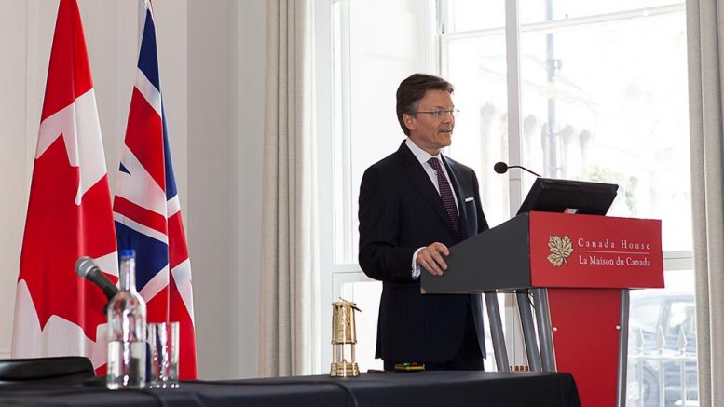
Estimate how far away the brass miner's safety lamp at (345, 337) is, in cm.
243.8
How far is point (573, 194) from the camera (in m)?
2.94
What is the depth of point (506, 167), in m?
3.39
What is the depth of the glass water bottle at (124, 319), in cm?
181.0
